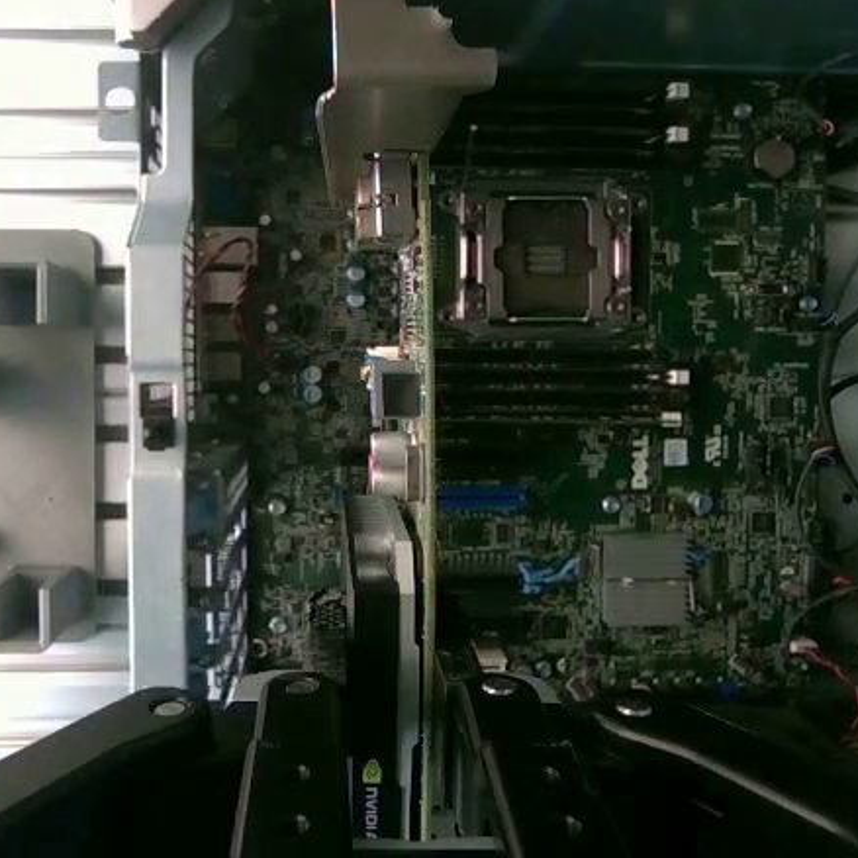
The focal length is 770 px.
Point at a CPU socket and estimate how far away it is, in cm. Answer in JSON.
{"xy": [545, 255], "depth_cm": 37.3}
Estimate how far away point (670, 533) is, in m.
0.382
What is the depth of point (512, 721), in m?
0.095
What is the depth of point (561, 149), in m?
0.373
